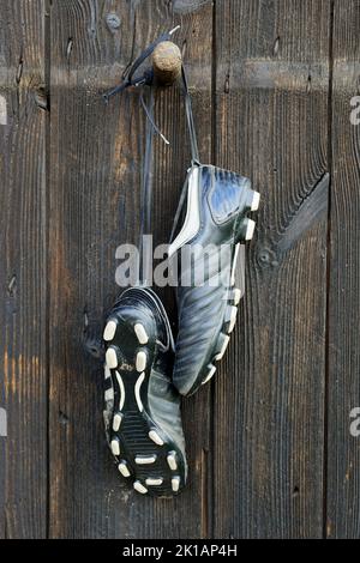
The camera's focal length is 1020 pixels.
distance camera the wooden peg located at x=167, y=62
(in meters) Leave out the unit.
1.221
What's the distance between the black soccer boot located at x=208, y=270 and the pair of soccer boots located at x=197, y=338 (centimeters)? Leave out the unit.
8.4
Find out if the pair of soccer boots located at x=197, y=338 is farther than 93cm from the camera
yes
